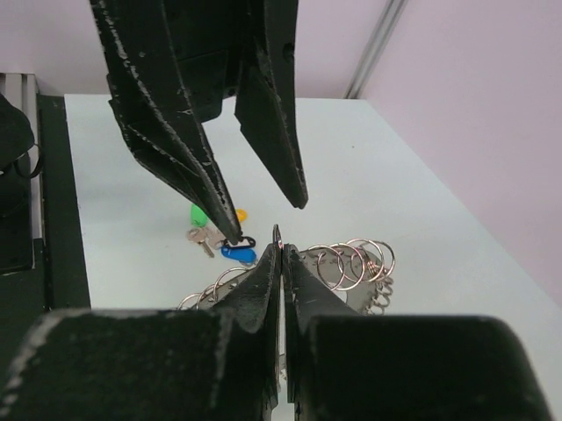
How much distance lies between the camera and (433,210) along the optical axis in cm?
66.2

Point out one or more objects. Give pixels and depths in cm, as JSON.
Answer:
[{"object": "keys", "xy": [212, 237], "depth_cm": 47.8}]

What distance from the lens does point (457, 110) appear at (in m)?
0.69

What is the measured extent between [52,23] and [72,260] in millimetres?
404

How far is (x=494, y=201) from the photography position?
0.65 meters

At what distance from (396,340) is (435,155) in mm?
790

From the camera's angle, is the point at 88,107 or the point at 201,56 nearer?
the point at 201,56

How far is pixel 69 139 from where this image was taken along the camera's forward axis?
1.736ft

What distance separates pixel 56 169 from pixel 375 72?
2.378ft

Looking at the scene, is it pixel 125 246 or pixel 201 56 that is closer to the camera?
pixel 201 56

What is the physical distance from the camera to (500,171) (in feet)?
2.06

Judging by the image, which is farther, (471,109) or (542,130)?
(471,109)

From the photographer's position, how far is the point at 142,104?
0.17 meters

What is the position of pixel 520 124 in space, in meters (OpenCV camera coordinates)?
(0.409, -0.152, 0.590)

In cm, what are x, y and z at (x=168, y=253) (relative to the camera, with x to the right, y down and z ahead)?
(-15.1, 5.4, 44.4)

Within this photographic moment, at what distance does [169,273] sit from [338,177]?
359 mm

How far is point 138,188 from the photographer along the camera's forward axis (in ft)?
1.65

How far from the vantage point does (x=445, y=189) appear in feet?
2.37
